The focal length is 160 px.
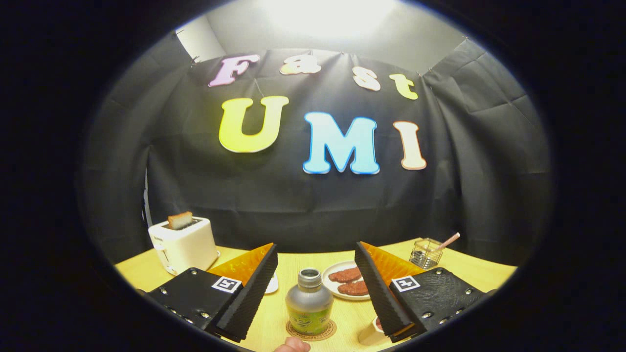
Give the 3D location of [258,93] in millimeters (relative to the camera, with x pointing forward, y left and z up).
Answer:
(605, 277, 475)

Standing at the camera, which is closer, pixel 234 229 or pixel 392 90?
pixel 234 229

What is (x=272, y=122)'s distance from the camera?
0.597m

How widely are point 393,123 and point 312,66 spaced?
1.924ft

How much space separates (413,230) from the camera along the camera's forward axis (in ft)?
2.226

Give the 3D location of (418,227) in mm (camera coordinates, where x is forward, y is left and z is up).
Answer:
(687, -524, -271)

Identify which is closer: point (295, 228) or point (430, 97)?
point (295, 228)

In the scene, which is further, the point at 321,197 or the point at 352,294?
the point at 321,197

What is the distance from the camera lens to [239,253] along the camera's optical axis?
485mm

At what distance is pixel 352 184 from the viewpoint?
0.633 metres

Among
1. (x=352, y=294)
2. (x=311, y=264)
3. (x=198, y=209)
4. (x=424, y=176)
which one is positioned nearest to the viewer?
(x=352, y=294)

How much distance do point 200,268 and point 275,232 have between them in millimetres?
338

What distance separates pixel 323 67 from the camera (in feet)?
2.232

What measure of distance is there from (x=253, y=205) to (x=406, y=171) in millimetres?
698

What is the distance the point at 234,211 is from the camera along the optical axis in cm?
55.6

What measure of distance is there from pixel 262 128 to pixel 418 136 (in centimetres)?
80.2

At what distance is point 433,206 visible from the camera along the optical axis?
71.5 cm

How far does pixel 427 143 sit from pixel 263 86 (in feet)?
3.094

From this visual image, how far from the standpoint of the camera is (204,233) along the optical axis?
1.117 ft

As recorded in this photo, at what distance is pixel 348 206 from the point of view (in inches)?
24.55

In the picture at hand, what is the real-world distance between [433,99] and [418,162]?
66.4cm

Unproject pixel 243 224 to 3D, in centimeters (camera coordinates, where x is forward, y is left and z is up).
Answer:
(55.8, 28.9, -18.9)

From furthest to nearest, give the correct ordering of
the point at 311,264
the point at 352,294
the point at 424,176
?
the point at 424,176 → the point at 311,264 → the point at 352,294
